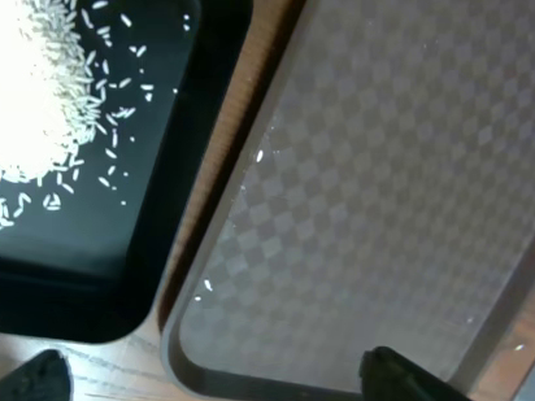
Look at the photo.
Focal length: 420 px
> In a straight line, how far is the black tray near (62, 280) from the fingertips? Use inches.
6.2 in in a straight line.
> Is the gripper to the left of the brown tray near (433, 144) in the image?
Yes.
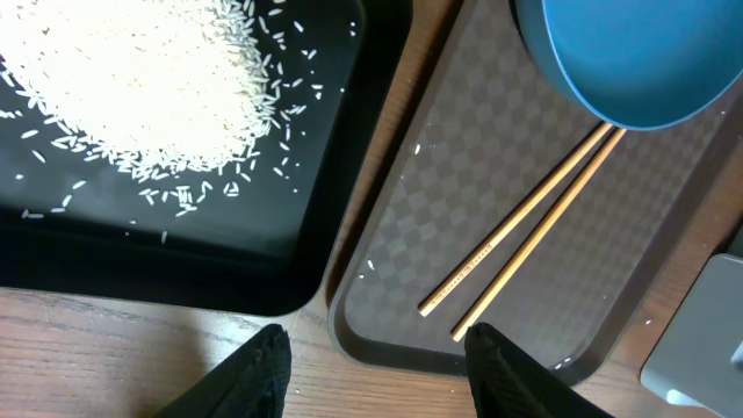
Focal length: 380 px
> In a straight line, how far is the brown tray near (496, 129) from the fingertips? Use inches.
8.0 in in a straight line.
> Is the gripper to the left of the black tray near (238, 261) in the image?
No.
